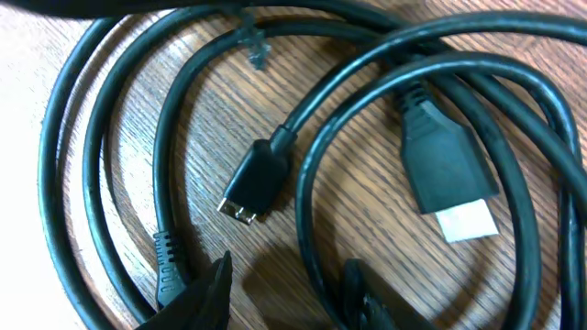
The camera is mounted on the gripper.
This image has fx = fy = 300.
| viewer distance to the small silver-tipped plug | 0.10 m |
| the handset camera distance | not in this picture |
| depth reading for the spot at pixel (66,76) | 0.11 m |
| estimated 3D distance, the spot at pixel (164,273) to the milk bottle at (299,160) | not in the image |
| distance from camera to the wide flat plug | 0.08 m |
